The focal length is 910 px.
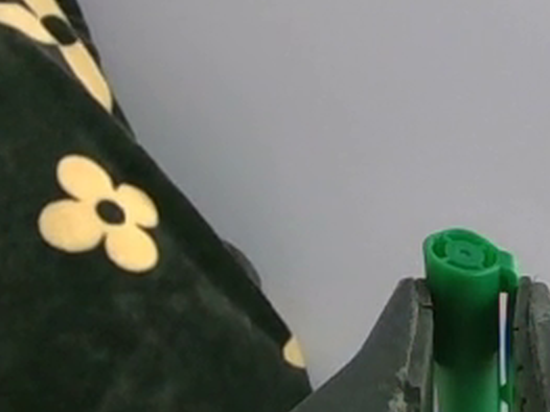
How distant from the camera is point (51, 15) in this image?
853mm

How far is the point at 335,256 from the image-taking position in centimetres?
91.3

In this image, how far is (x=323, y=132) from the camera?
0.914 meters

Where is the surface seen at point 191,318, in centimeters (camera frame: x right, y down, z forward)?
(-6.5, 9.2, 77.9)

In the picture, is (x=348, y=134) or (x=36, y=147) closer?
(x=36, y=147)

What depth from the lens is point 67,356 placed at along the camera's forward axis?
717 millimetres

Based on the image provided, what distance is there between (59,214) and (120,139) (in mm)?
103

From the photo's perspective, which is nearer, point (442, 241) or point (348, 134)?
point (442, 241)

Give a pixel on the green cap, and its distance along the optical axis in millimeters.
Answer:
[469, 337], 144 millimeters

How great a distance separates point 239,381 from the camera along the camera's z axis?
2.577ft

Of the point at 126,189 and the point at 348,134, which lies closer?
the point at 126,189

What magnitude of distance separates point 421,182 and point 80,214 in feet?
1.072

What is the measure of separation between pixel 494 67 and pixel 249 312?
33.4 centimetres

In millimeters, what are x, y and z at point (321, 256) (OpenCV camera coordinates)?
(48, 50, 916)

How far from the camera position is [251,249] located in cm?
92.9

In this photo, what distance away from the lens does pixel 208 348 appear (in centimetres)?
77.5

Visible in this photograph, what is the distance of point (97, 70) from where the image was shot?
865mm

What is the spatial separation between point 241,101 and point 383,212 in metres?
0.180
